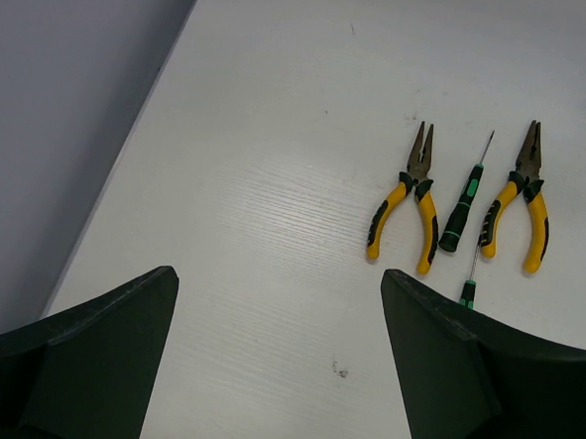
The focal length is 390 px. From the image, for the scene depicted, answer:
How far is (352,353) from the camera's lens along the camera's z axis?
1.154 ft

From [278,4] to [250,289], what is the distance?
345 millimetres

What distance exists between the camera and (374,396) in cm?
34.0

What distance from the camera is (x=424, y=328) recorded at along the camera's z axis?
10.2 cm

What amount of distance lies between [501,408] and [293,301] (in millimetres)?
308

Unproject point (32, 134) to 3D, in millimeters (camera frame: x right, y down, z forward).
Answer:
(-236, -77, 348)

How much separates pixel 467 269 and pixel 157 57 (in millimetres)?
438

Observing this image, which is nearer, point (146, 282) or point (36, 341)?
point (36, 341)

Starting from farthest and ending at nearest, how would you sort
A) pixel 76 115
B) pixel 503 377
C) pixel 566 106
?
pixel 566 106 → pixel 76 115 → pixel 503 377

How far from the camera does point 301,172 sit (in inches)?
15.99

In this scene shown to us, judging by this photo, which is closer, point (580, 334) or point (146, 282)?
point (146, 282)

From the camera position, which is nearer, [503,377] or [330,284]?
[503,377]

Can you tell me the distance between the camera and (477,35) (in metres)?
0.45

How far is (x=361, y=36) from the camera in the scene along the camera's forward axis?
0.46 m

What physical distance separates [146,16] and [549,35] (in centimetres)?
46.8

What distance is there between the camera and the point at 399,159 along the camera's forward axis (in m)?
0.41

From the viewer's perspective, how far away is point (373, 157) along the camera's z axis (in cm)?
40.9

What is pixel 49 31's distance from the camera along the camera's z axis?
336mm

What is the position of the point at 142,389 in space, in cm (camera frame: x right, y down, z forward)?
(-4.6, 5.2, 11.6)

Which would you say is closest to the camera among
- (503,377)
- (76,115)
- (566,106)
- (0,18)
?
(503,377)

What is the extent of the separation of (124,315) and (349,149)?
1.118 ft

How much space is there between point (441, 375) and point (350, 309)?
0.912 feet

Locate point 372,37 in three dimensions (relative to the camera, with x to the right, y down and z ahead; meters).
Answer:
(0.092, -0.213, 0.456)
